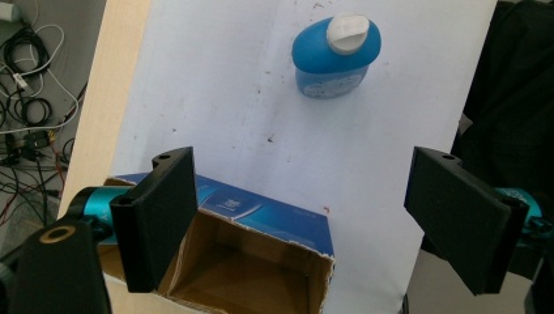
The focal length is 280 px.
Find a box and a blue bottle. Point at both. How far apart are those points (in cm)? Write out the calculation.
Box: at (252, 264), depth ≈ 41.3 cm
Blue bottle: at (337, 46), depth ≈ 23.9 cm
Gap in the image plane ≈ 26.5 cm
Depth gap = 41.3 − 23.9 = 17.4 cm
Distance = √(gap in the image plane² + depth gap²) = √(26.5² + 17.4²) = 31.7 cm
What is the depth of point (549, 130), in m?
0.39
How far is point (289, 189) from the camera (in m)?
0.44
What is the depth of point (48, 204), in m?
1.24
